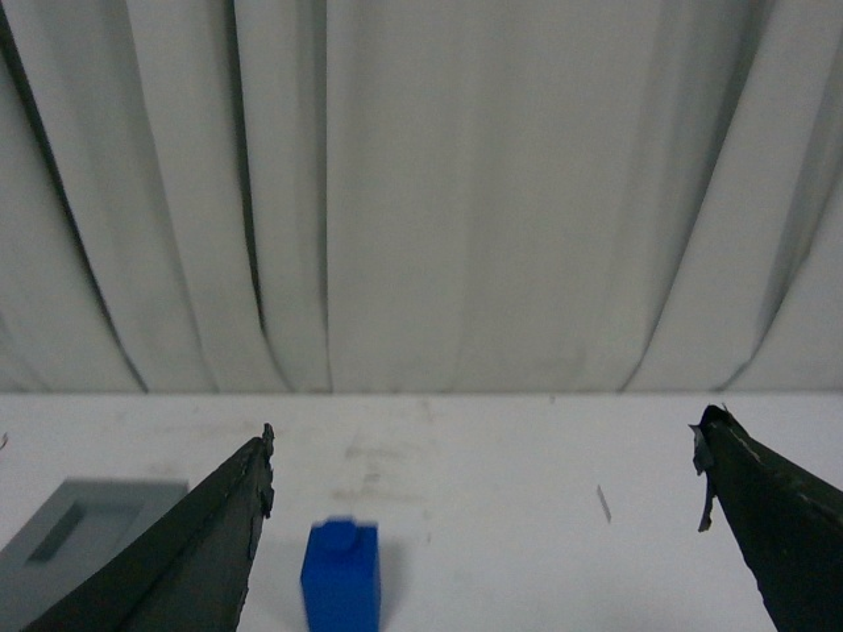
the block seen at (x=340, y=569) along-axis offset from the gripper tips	12 cm.
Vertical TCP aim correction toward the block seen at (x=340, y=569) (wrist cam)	Down.
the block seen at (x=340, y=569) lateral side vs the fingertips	Left.
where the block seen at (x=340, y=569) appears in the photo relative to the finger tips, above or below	Below.
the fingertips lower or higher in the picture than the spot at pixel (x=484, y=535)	Higher.
